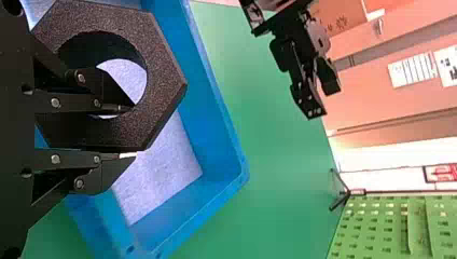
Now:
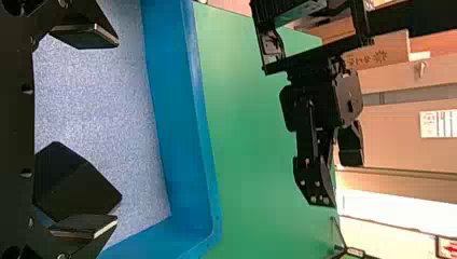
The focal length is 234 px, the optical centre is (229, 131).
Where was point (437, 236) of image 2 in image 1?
[423, 167]
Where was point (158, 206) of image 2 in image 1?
[191, 168]
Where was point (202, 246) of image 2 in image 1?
[236, 183]
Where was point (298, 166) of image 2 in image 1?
[294, 89]
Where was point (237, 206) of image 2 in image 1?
[251, 165]
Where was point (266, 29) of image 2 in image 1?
[248, 2]
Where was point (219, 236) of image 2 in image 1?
[246, 176]
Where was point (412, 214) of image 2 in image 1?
[401, 157]
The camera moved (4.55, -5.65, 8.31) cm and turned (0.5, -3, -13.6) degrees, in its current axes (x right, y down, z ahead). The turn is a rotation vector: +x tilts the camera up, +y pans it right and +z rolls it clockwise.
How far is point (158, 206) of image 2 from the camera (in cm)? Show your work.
Same point in image 1: (191, 168)
Lens distortion: small
Corrected for the turn = (191, 168) rotated by (-0.5, 3, 13.6) degrees = (196, 161)
Shift in y = 161 - 206 = -45 px
Pixels from centre = 161 - 131 = 30 px
Depth = (focal length * move down - pixels from centre * move ahead) / shift = (234 * (-5.65) - 30 * 8.31) / (-45) = (-1322.1 - 249.3) / (-45) = -1571.4 / (-45) = 34.9 cm
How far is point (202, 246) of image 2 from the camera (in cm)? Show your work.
Same point in image 1: (236, 183)
Lens distortion: small
Corrected for the turn = (236, 183) rotated by (-0.5, 3, 13.6) degrees = (235, 187)
Shift in y = 187 - 246 = -59 px
Pixels from centre = 187 - 131 = 56 px
Depth = (focal length * move down - pixels from centre * move ahead) / shift = (234 * (-5.65) - 56 * 8.31) / (-59) = (-1322.1 - 465.36) / (-59) = -1787.46 / (-59) = 30.3 cm
